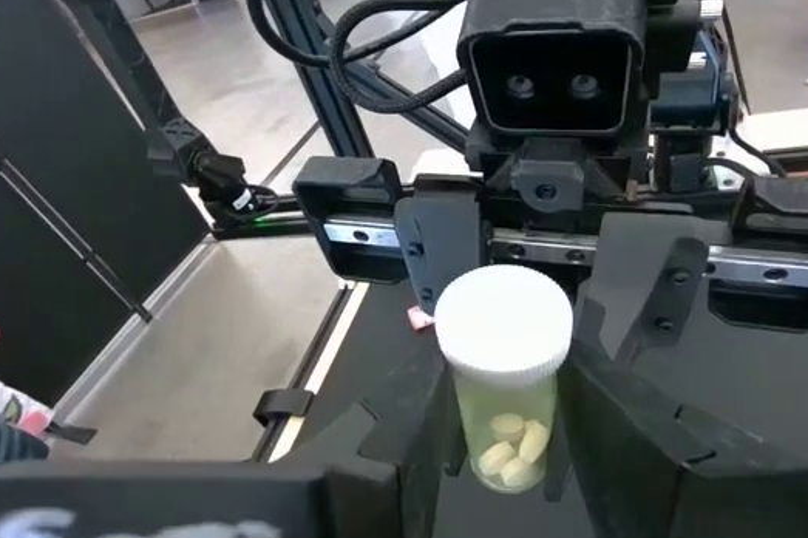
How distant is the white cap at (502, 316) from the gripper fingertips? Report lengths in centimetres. ~1.5 cm
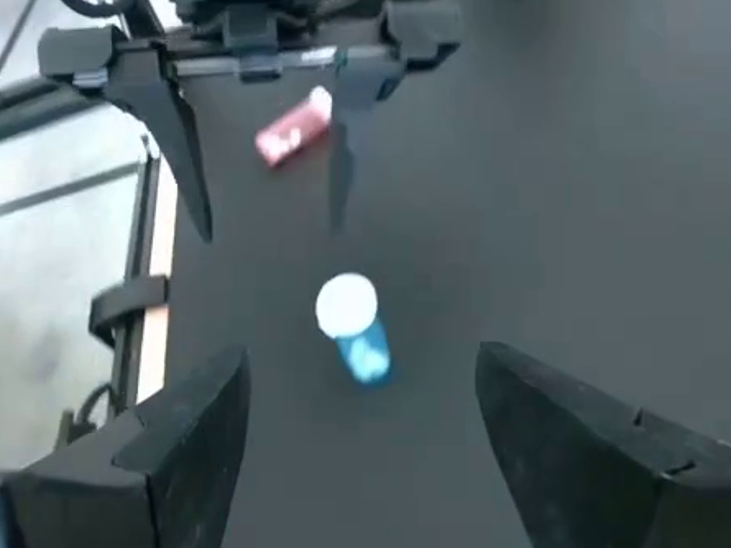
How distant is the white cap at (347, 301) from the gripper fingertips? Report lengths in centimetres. ~12.7 cm
